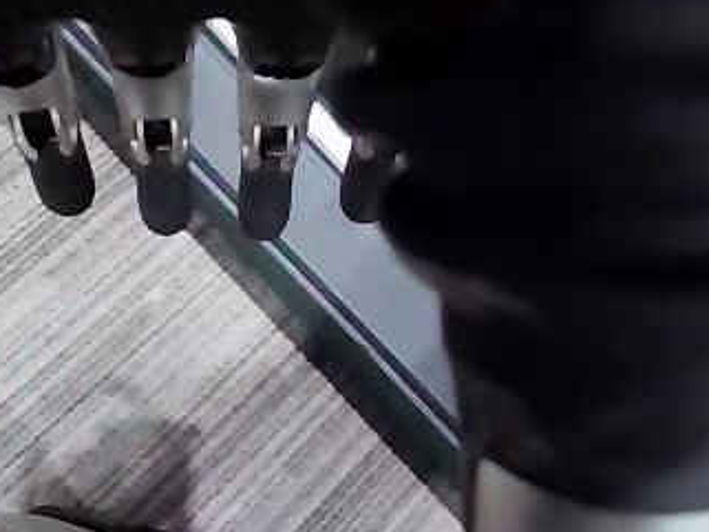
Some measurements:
the point at column 45, row 27 distance from the point at column 361, row 131 (centimeters)	6
the point at column 361, row 131 distance from viewpoint (centimeters)	8
est. distance the point at column 270, row 155 to the point at column 517, row 113 (centimeters)	11
depth of the point at column 45, row 27 (centimeters)	10
